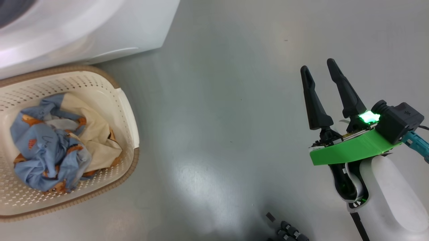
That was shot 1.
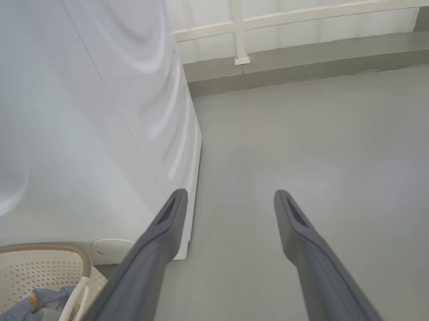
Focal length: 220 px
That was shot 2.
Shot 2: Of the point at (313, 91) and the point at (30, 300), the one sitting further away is the point at (313, 91).
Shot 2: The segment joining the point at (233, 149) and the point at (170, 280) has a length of 0.443 metres.
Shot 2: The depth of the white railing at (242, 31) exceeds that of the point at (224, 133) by 0.195 metres.
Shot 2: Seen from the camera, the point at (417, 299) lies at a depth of 0.309 metres.
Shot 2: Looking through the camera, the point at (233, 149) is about 0.733 metres away.
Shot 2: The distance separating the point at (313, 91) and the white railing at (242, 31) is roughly 0.417 metres.
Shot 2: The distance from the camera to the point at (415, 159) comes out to 0.532 metres.
